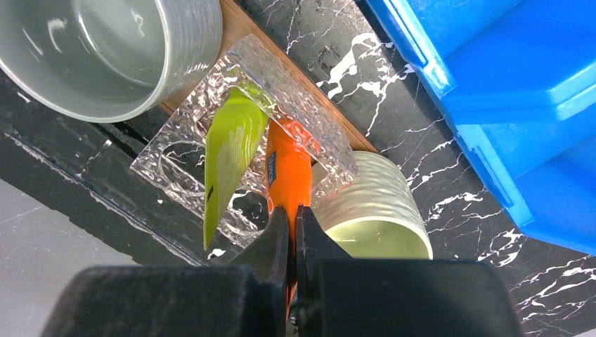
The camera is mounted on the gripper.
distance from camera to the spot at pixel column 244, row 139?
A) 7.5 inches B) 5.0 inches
B
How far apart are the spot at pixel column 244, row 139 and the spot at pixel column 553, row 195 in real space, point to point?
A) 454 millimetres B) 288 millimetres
B
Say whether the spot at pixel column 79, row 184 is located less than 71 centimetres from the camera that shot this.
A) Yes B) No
A
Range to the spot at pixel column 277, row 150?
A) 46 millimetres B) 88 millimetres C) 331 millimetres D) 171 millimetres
D
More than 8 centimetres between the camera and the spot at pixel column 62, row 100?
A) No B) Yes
B
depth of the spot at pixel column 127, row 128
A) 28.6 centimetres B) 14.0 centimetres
A
